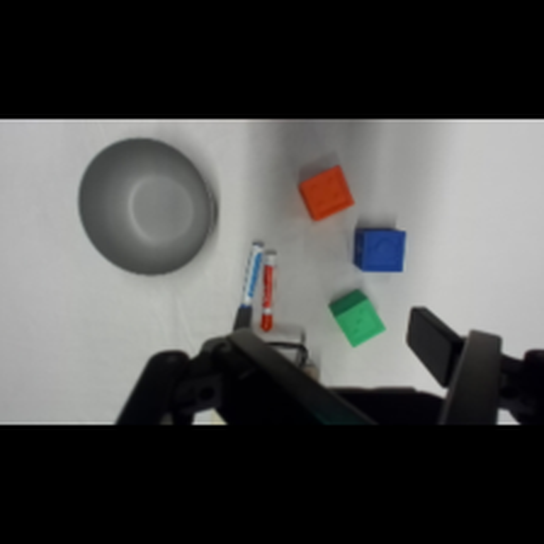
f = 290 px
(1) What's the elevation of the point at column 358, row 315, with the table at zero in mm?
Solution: 51 millimeters
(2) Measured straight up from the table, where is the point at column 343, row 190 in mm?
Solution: 49 millimeters
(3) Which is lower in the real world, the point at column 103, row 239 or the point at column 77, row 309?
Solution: the point at column 77, row 309
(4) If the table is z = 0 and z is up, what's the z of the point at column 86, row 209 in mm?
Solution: 54 millimeters
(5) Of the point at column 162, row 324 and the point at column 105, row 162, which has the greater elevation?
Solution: the point at column 105, row 162
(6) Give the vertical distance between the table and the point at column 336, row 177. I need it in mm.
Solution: 48 millimeters
